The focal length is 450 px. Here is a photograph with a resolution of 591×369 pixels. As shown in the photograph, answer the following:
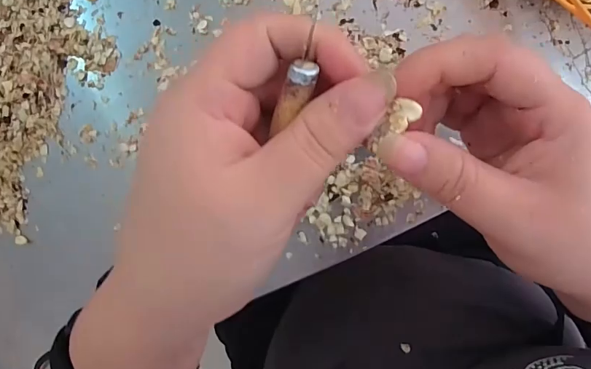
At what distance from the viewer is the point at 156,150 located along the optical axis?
0.441ft

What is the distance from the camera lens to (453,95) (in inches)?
6.47

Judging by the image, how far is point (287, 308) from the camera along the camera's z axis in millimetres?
360

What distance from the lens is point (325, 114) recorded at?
132 millimetres

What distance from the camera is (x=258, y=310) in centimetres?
39.3

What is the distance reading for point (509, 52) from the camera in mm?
125

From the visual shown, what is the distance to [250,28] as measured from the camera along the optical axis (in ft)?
0.434

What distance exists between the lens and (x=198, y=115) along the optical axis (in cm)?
13.3
